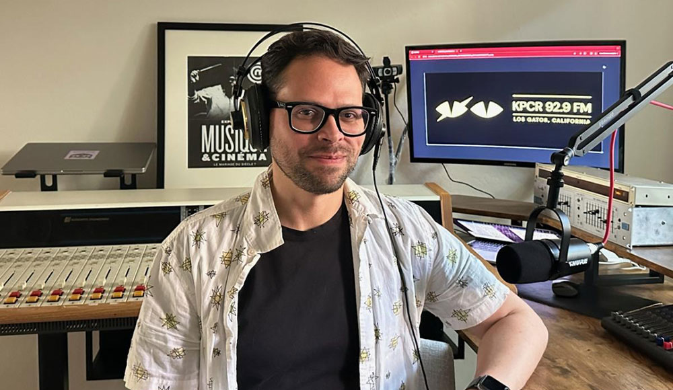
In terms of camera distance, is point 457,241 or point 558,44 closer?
point 457,241

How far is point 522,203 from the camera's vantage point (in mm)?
1974

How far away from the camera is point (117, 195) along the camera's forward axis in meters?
1.52

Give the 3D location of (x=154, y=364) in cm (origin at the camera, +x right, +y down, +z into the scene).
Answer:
(-30, 28, 98)

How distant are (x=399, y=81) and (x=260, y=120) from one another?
110cm

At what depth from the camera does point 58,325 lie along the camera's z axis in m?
1.11

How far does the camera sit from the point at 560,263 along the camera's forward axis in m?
0.96

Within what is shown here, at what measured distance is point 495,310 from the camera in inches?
42.6

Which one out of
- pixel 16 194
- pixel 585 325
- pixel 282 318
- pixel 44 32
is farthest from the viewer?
pixel 44 32

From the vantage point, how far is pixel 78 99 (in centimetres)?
184

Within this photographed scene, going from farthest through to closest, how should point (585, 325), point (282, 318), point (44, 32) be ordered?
point (44, 32), point (585, 325), point (282, 318)

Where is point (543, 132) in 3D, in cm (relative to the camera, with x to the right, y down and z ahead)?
(63, -19, 179)

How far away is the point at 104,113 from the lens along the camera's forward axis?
73.1 inches

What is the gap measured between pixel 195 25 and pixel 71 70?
41cm

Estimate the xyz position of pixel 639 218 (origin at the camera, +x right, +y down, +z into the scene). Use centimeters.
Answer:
(71, 6, 139)

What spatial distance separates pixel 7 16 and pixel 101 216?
813 millimetres

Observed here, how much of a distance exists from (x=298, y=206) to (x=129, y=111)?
1043 mm

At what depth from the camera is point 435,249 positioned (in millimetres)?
1108

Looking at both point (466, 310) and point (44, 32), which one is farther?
point (44, 32)

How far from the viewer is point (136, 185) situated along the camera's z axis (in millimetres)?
1827

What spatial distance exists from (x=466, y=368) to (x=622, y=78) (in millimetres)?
1129

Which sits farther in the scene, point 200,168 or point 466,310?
point 200,168

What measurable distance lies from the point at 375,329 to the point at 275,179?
0.32 m
